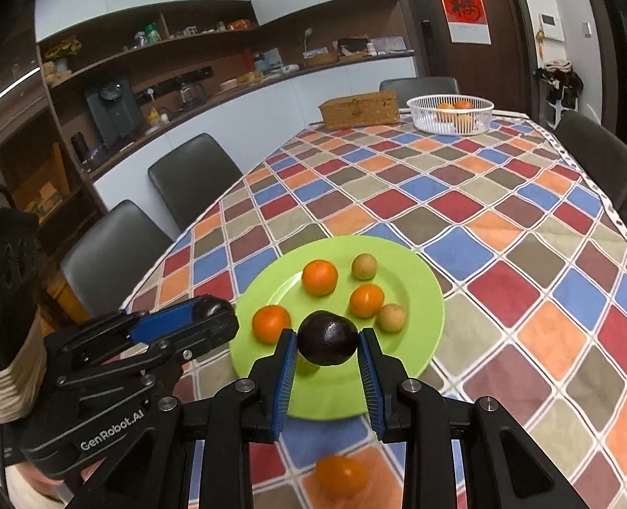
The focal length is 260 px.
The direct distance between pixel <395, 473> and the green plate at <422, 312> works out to 5.7 inches.
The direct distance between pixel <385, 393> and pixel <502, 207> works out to 14.8 inches.
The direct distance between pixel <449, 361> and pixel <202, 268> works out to 15.3 inches.
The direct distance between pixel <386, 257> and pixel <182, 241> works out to 17.5 inches.
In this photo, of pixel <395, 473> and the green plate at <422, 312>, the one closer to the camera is pixel <395, 473>.
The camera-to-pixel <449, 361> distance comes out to 7.7 inches.
